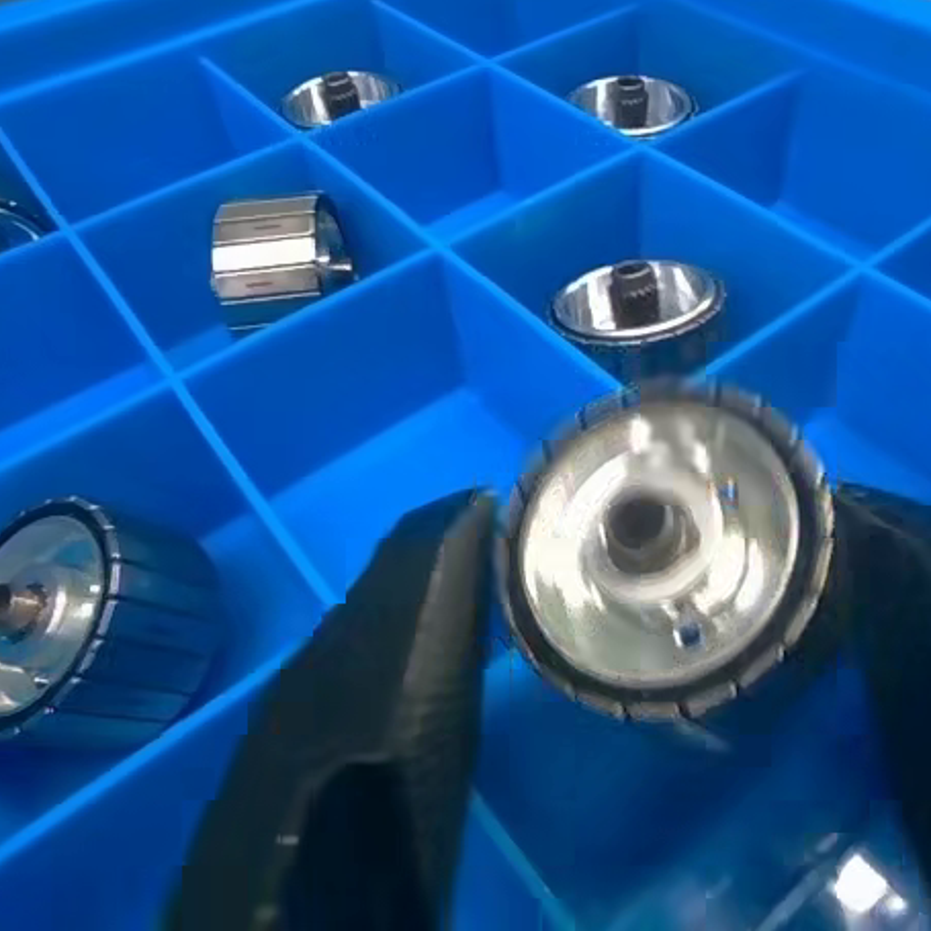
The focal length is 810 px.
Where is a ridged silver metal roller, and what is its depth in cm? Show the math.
Pixel: (80, 639)
Edges: (42, 744), (123, 519)
Apparent size = √((123 - 42)² + (744 - 519)²) = 239 px
True size ≈ 3.2 cm
Distance from the camera = focal length × true size / apparent size = 810 × 3.2 / 239 = 10.8 cm
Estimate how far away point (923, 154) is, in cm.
17.3
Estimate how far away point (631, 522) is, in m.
0.093
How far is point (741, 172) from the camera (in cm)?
19.5
